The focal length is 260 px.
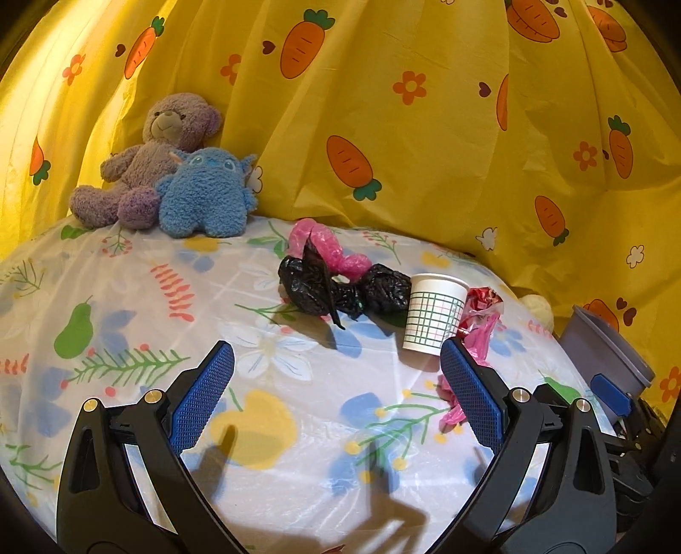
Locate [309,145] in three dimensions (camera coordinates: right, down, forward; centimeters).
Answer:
(-4.9, -22.5, 42.4)

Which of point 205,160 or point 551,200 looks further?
point 551,200

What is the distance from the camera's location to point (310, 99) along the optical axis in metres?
0.380

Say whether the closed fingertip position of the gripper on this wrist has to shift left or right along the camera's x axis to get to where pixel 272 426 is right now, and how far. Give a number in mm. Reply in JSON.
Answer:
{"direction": "left", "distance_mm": 47}

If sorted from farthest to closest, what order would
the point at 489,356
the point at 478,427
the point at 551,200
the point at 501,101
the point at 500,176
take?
the point at 551,200 → the point at 500,176 → the point at 501,101 → the point at 489,356 → the point at 478,427

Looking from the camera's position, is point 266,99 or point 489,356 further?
point 266,99

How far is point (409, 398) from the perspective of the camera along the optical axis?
0.210 m

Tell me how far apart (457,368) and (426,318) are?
0.151 m

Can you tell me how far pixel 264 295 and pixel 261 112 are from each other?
39.1 cm

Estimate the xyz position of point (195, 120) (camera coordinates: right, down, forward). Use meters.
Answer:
(-0.312, -0.332, 0.435)

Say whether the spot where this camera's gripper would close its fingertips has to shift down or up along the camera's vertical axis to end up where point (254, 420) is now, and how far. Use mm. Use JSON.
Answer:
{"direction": "down", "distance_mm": 75}

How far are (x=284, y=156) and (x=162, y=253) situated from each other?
0.894 ft

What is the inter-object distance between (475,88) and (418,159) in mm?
199

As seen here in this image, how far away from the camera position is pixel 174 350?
0.641 feet

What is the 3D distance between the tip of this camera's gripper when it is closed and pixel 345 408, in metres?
0.098

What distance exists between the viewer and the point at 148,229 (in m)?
0.372

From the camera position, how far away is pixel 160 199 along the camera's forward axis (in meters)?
0.368

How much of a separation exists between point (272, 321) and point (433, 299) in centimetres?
16.8

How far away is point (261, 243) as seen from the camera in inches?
16.61

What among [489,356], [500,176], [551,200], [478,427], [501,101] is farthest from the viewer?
[551,200]

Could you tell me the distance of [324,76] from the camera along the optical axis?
35.7cm

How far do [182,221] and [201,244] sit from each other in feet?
0.178

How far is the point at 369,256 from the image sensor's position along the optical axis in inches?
18.59

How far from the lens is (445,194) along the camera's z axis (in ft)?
1.586

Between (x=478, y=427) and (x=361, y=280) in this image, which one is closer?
(x=478, y=427)

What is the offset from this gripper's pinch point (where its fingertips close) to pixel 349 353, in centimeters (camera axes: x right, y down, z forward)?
(1.2, 4.7, 12.3)

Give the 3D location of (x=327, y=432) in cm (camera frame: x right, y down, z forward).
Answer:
(-0.7, 12.0, 16.7)
